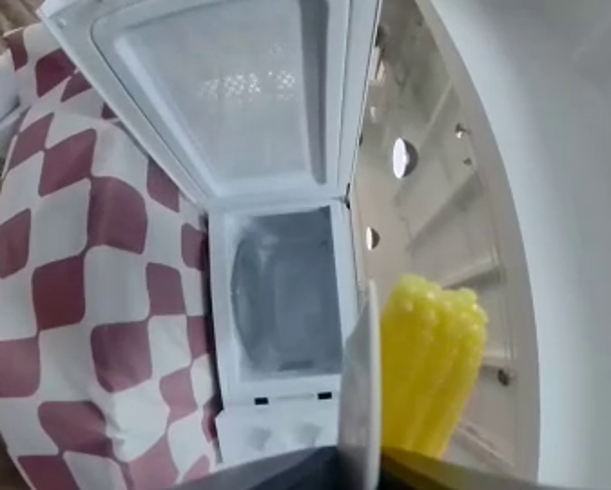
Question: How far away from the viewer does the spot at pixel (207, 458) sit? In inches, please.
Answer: 12.5 inches, roughly.

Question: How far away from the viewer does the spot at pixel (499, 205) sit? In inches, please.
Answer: 60.6 inches, roughly.

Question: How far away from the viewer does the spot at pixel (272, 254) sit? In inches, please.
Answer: 18.7 inches, roughly.

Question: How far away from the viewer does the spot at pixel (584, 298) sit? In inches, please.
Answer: 46.5 inches, roughly.

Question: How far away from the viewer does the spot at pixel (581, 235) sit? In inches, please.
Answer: 51.7 inches, roughly.

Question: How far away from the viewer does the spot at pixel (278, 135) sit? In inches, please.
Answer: 12.9 inches, roughly.

